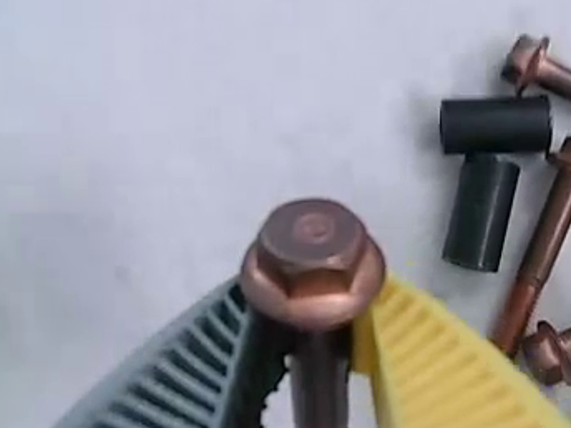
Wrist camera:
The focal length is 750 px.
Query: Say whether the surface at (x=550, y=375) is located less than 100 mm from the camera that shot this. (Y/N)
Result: N
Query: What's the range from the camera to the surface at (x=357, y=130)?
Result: 251 mm
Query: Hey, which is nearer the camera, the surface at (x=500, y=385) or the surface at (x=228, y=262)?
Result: The surface at (x=500, y=385)
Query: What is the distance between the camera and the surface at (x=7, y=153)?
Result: 273 mm
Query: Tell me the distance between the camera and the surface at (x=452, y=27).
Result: 249 mm
